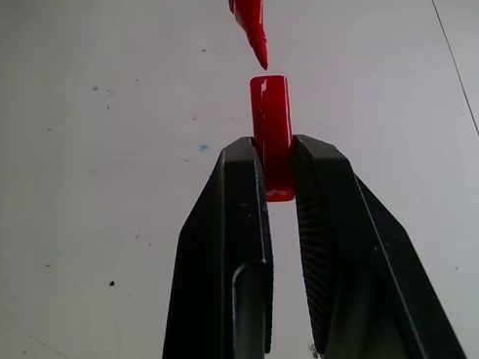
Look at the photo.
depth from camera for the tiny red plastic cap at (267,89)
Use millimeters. 104 mm.
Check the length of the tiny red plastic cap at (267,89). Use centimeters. 3.3 cm.
